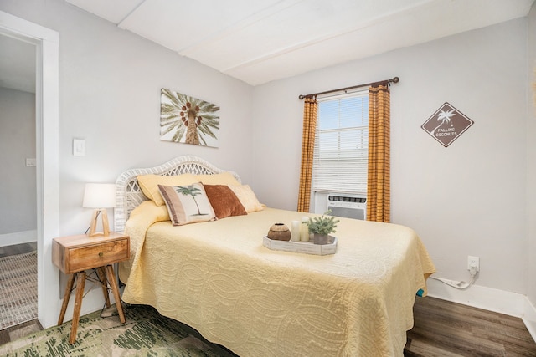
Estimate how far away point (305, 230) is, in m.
1.615
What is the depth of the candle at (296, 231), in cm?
163.2
